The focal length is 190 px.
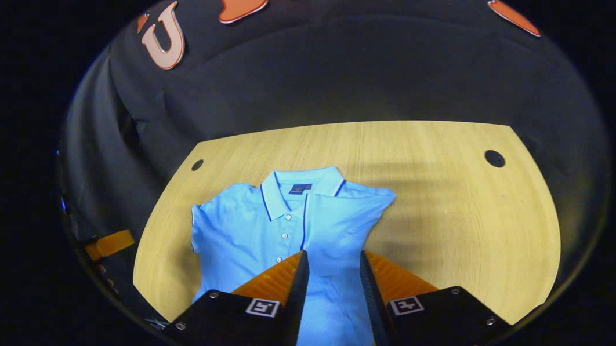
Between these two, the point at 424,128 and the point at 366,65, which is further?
the point at 424,128

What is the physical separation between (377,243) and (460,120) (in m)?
0.385

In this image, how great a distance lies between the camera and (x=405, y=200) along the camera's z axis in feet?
0.824

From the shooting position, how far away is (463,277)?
136 mm

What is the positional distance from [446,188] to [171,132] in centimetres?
86.0

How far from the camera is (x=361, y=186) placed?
0.295 metres

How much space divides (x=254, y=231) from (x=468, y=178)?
1.288ft

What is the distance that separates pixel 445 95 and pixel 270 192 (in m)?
0.431

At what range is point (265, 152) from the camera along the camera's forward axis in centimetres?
45.6

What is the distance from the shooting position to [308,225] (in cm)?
26.3

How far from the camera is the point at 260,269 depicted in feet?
0.843

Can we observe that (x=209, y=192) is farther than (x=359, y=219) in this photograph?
Yes

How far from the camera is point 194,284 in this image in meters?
0.243

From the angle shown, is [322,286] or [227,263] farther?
[227,263]

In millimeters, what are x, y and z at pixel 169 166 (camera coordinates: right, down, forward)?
(-583, -32, 620)

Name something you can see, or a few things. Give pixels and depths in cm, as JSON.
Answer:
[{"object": "shirt", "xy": [281, 223], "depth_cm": 30.4}, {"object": "table", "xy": [450, 223], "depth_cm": 19.8}]

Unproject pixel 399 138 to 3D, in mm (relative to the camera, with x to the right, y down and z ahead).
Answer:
(189, -82, 349)

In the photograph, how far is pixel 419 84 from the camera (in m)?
0.283
